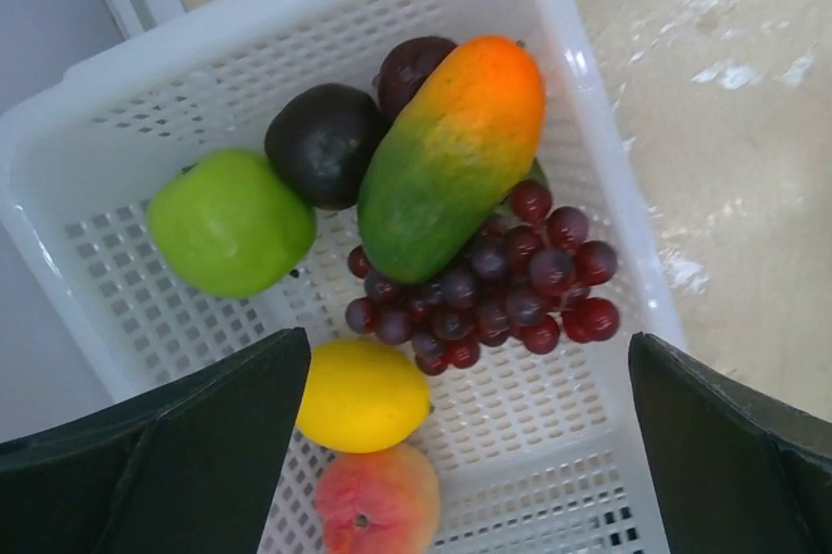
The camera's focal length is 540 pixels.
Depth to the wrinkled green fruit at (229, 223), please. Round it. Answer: Roughly 26 cm.
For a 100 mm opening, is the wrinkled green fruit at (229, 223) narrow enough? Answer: Yep.
